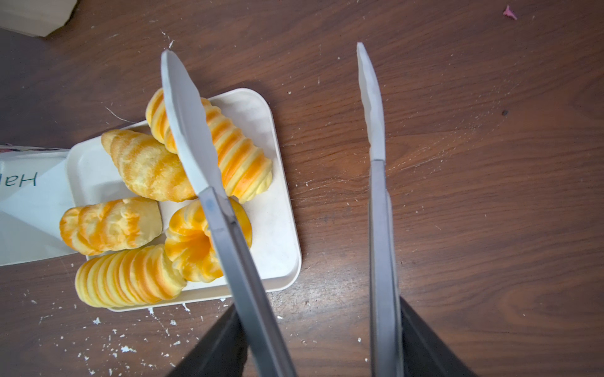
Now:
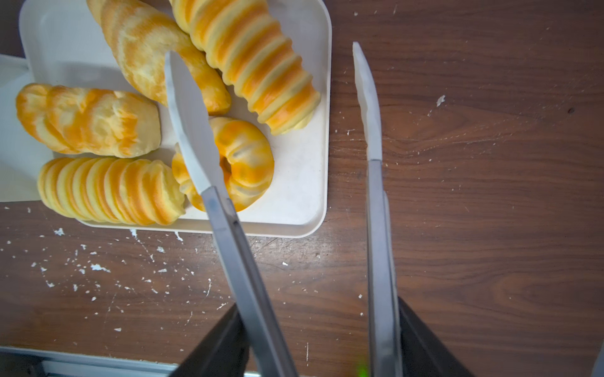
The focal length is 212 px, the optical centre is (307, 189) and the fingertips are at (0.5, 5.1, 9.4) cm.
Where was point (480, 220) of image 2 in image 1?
[456, 235]
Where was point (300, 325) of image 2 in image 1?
out of view
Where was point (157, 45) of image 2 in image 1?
[145, 161]
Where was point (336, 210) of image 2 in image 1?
[313, 255]
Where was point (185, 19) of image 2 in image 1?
[161, 136]
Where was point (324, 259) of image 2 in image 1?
[314, 306]
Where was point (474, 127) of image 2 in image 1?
[417, 151]
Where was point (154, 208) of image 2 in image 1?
[158, 286]
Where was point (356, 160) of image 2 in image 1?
[320, 205]
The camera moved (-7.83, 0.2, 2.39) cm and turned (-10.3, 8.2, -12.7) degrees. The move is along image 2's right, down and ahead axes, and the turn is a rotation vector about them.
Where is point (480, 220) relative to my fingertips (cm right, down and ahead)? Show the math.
In image 1: (456, 235)
Lens distortion: small
With the camera's turn undone = (456, 235) rotated by (10.3, -8.2, 12.7) degrees = (403, 219)
Shift in x = 403 - 480 = -77 px
Pixels from centre = 403 - 307 = 96 px
Depth = (focal length · move right - pixels from centre · move ahead) / shift = (212 · (-7.83) - 96 · 2.39) / (-77) = (-1659.96 - 229.44) / (-77) = -1889.4 / (-77) = 24.5 cm
Right of the camera ≈ 20.0 cm
Down from the camera ≈ 3.3 cm
Offset = (right, down, depth) - fingertips = (20.0, 3.3, 24.5) - (0.5, 5.1, 9.4) = (19.5, -1.8, 15.1) cm
Would the fingertips close on that exact spot? no
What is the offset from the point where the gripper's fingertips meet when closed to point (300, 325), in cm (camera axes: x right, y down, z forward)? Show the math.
In image 1: out of view, so can't triangulate
Estimated depth ≈ 27.0 cm
Right of the camera ≈ -0.9 cm
Down from the camera ≈ 16.2 cm
Offset = (right, down, depth) - fingertips = (-0.9, 16.2, 27.0) - (0.5, 5.1, 9.4) = (-1.4, 11.1, 17.6) cm
Would the fingertips close on that exact spot? no
